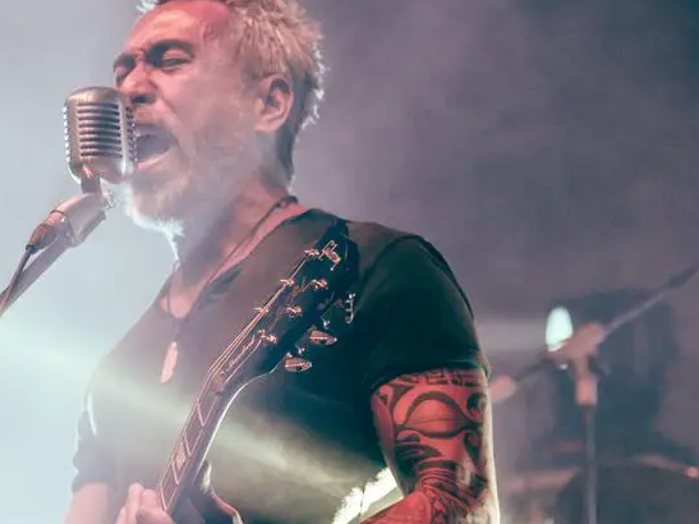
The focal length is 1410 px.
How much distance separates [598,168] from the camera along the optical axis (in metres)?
5.78

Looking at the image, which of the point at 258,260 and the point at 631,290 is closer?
the point at 258,260

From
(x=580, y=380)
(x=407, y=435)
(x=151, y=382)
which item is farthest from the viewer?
(x=580, y=380)

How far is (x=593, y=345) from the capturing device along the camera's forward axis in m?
4.47

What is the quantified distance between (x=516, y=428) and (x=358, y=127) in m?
1.40

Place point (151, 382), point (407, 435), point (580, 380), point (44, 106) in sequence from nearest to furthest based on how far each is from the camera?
point (407, 435), point (151, 382), point (580, 380), point (44, 106)

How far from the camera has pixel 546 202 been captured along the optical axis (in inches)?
231

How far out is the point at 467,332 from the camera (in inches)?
78.2

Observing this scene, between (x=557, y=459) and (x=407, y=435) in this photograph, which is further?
(x=557, y=459)

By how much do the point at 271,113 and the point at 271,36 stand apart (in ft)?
0.57

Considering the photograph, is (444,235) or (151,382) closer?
(151,382)

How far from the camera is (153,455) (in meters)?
2.15

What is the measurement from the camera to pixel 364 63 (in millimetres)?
5771

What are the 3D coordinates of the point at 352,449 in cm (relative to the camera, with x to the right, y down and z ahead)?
(0, 26, 195)

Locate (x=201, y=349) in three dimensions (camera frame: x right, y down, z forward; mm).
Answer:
(-226, 134, 2161)

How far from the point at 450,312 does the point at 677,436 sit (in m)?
3.96

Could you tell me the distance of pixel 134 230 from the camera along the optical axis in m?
5.34

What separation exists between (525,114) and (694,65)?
27.6 inches

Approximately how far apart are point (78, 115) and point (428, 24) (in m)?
3.53

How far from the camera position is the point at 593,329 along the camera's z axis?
14.9 ft

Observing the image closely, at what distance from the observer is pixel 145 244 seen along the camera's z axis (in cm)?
535

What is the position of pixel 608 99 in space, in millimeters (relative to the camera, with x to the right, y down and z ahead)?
(1051, -659, 5685)

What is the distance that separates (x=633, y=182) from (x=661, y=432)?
1044 millimetres
